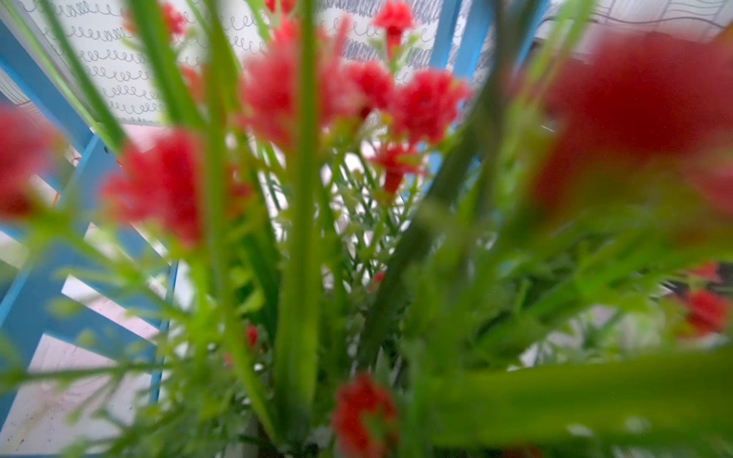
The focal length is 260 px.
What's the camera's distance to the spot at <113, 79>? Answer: 438 millimeters
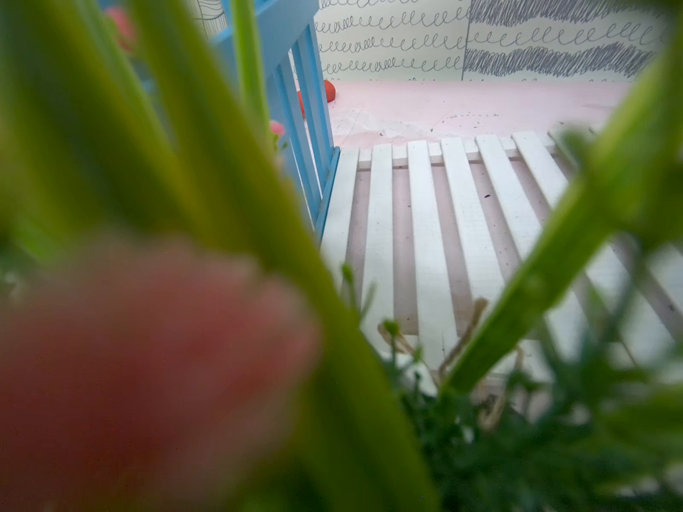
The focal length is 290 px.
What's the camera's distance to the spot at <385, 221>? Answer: 214 millimeters
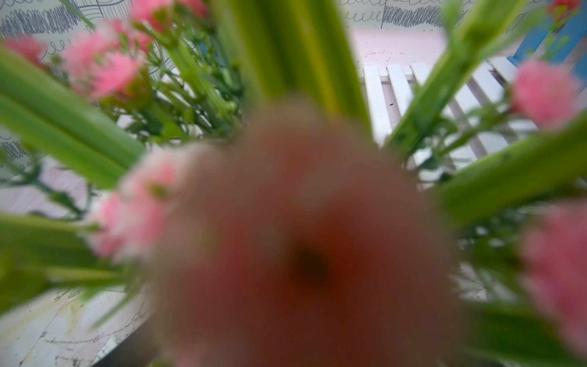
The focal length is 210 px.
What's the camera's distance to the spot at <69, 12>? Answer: 314 millimeters
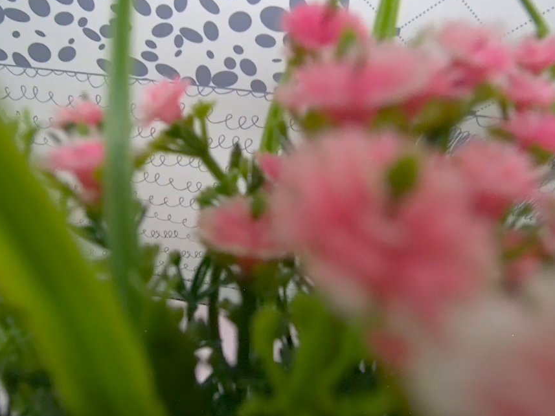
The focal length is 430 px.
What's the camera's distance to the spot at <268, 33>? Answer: 332 millimeters
